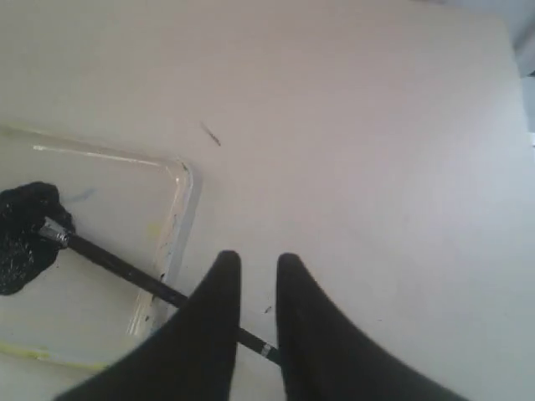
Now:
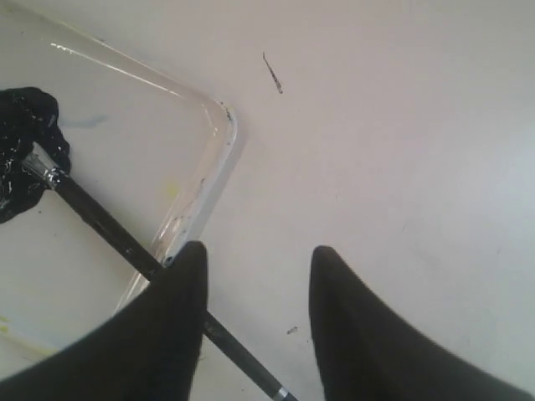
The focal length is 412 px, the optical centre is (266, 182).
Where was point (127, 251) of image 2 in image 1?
[130, 274]
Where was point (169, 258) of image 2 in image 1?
[162, 274]
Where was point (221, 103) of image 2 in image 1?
[177, 160]
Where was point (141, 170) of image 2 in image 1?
[128, 219]
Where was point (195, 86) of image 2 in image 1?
[155, 153]
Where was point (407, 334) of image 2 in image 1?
on the gripper
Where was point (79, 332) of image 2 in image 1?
[105, 345]
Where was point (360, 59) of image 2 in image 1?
[269, 109]
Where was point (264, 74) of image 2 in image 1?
[204, 134]
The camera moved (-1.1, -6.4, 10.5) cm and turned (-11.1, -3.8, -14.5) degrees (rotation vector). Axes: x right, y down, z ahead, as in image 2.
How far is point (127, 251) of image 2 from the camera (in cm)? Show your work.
Match in image 1: (130, 274)
Lens distortion: small
With the camera's turn undone = (130, 274) rotated by (11.1, 3.8, 14.5) degrees = (153, 160)
Disparity in y = 160 - 251 = -91 px
Pixels from centre = 160 - 182 = -22 px
Depth = (focal length * move down - pixels from centre * move ahead) / disparity = (412 * (-6.4) - (-22) * 10.5) / (-91) = (-2636.8 - (-231)) / (-91) = -2405.8 / (-91) = 26.4 cm
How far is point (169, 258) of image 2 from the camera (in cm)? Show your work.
Match in image 1: (162, 274)
Lens distortion: small
With the camera's turn undone = (162, 274) rotated by (11.1, 3.8, 14.5) degrees = (183, 168)
Disparity in y = 168 - 258 = -90 px
Pixels from centre = 168 - 182 = -14 px
Depth = (focal length * move down - pixels from centre * move ahead) / disparity = (412 * (-6.4) - (-14) * 10.5) / (-90) = (-2636.8 - (-147)) / (-90) = -2489.8 / (-90) = 27.7 cm
